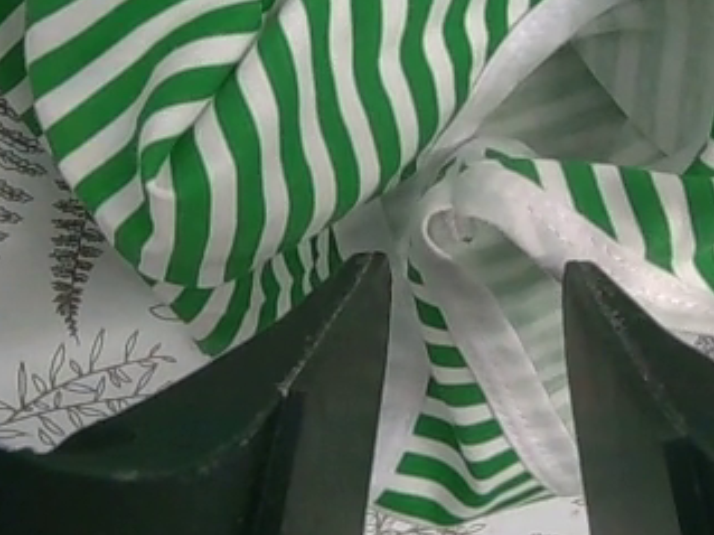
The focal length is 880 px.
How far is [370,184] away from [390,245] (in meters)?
0.04

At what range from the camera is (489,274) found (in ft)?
0.55

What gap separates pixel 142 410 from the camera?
90 mm

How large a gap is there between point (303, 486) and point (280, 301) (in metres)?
0.09

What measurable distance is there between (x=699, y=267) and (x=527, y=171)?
0.119 feet

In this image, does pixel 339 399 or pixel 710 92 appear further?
pixel 710 92

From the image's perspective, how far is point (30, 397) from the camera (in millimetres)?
197

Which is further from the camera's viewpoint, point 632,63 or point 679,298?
point 632,63

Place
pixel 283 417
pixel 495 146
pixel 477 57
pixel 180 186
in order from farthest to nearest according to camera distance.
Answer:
pixel 495 146
pixel 477 57
pixel 180 186
pixel 283 417

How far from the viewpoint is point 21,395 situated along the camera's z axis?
0.20 metres

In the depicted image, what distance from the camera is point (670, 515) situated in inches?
2.67

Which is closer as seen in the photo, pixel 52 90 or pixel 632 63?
pixel 52 90

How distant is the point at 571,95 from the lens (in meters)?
0.20

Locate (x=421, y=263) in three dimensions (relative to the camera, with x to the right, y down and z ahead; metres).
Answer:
(0.013, -0.001, 0.169)

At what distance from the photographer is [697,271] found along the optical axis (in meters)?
0.15

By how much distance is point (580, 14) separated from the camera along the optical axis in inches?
6.50

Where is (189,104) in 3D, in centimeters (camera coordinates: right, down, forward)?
(-2.5, -2.5, 13.7)

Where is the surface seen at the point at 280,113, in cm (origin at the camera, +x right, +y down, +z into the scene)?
(-1.2, -2.5, 14.3)

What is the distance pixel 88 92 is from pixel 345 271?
49 mm

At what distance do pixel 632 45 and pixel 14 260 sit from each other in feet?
0.43

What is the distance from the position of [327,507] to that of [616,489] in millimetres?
32

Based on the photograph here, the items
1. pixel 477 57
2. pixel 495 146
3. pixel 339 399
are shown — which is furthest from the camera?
pixel 495 146

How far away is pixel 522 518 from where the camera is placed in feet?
0.86
